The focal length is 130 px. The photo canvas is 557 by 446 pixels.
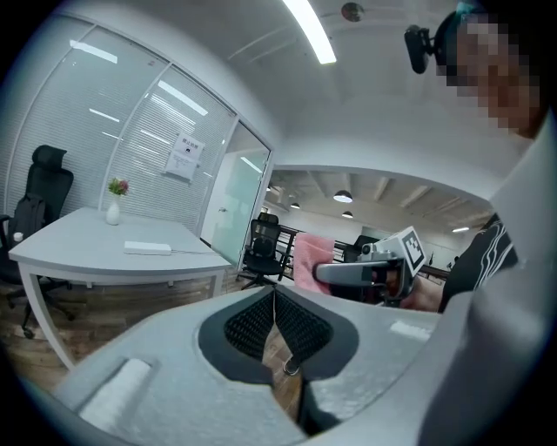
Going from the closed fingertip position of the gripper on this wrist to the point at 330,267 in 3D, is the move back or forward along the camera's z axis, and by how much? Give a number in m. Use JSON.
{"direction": "forward", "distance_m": 0.051}

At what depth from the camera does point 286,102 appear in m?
2.394

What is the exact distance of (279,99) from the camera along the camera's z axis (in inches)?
86.57

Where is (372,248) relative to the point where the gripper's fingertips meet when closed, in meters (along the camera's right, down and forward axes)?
(0.155, -0.007, 0.084)

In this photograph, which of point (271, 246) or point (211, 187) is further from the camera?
point (271, 246)

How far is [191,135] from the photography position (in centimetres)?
119.5

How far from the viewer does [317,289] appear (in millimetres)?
158

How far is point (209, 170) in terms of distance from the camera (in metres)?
1.508

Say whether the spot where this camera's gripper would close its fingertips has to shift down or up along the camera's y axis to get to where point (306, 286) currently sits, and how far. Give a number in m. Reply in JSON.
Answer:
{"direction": "down", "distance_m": 0.029}

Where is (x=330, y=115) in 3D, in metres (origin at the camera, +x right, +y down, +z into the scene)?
(1.075, -2.185, 2.153)

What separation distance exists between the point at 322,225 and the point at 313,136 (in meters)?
3.471

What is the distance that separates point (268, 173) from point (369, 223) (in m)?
4.448

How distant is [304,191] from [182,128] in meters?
4.751

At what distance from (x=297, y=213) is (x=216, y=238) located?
11.206 ft

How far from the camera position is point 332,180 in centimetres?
453.9

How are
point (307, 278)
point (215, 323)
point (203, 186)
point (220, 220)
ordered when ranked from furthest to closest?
point (220, 220), point (203, 186), point (307, 278), point (215, 323)

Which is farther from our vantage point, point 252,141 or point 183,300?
point 252,141

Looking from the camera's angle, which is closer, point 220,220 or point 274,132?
point 274,132

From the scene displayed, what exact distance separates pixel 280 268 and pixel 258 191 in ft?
4.672

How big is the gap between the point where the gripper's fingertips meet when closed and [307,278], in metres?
0.065

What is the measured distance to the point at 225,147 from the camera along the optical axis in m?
1.611

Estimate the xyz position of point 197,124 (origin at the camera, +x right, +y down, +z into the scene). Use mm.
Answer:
(-947, -1162, 1204)

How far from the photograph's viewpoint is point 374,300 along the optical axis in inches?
6.24

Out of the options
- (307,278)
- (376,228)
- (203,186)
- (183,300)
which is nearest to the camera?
(307,278)

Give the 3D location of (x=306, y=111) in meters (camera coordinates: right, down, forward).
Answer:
(0.655, -2.508, 2.417)

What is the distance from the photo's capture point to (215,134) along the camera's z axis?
1430mm

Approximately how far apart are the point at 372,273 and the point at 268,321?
0.480 ft
